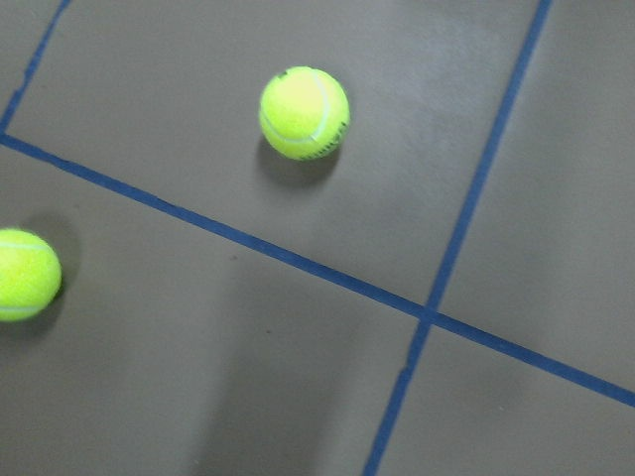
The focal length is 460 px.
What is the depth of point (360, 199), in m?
0.366
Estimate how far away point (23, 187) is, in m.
0.401
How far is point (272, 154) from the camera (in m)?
0.380
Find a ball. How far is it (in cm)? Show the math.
Location: (305, 114)
Opposite edges: (304, 66), (304, 160)
Apparent size = 160 - 66 = 94 px
Physical size ≈ 6.5 cm
Depth = focal length · physical size / apparent size = 460 · 6.5 / 94 = 31.8 cm
